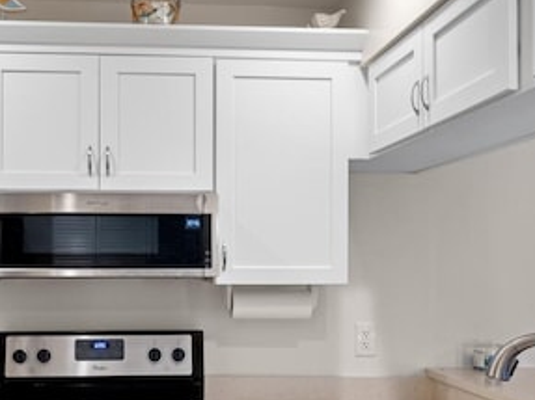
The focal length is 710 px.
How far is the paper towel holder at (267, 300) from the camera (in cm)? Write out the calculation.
Endpoints: (228, 302), (317, 302)
True size ≈ 31.0 cm
Size in the image = 317 - 228 = 89 px
Distance = focal length · true size / size in the image = 710 · 31.0 / 89 = 247.3 cm
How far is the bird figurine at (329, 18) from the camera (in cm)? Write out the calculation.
Endpoints: (310, 18), (345, 13)
True size ≈ 11.6 cm
Size in the image = √((345 - 310)² + (18 - 13)²) = 35 px
Distance = focal length · true size / size in the image = 710 · 11.6 / 35 = 235.3 cm
